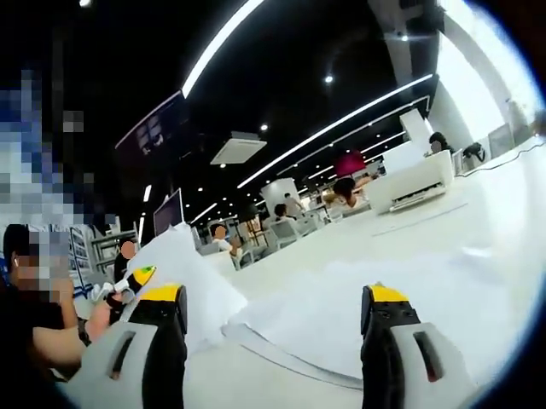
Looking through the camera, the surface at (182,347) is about 6.2cm away.
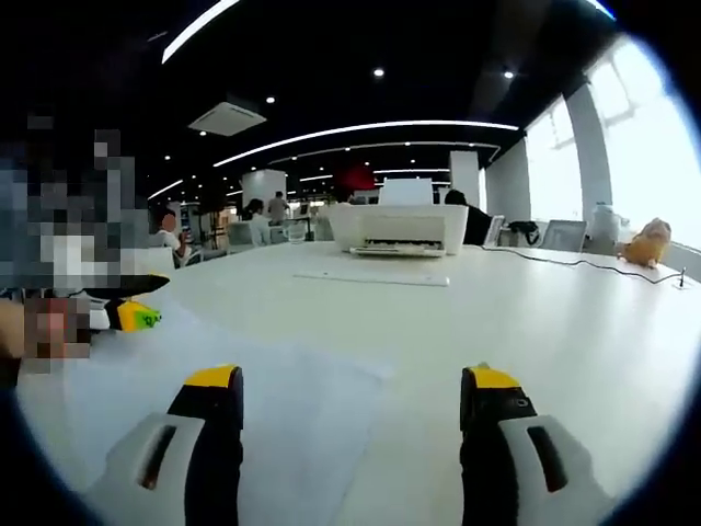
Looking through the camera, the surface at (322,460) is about 8.4cm away.
